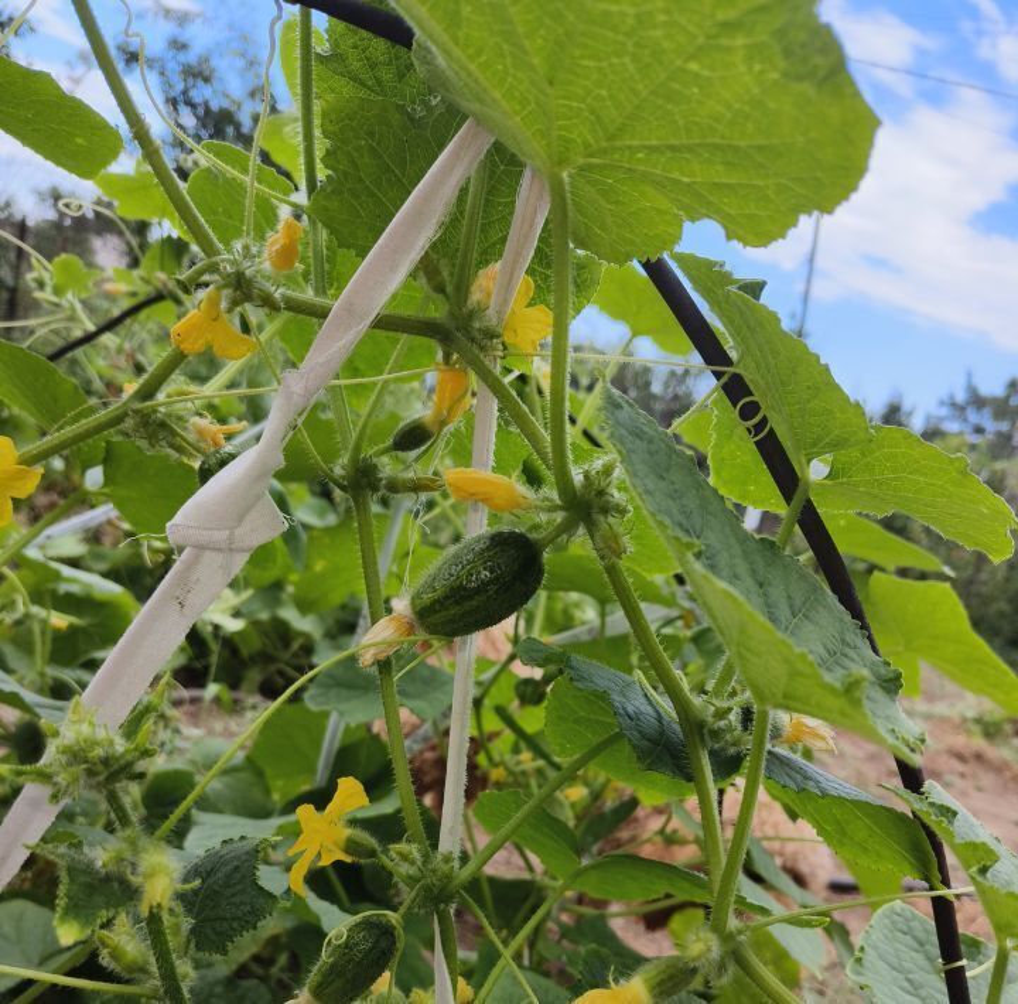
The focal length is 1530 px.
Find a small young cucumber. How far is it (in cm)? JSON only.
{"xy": [478, 583], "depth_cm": 51.2}
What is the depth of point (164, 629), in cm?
52.3
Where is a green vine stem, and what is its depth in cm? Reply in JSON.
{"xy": [385, 668], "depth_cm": 58.9}
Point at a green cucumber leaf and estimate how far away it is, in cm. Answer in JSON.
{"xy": [761, 596], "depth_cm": 51.1}
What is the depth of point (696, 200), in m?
0.497
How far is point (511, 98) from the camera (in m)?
0.461
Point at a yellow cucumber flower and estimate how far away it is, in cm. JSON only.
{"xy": [324, 830], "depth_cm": 57.8}
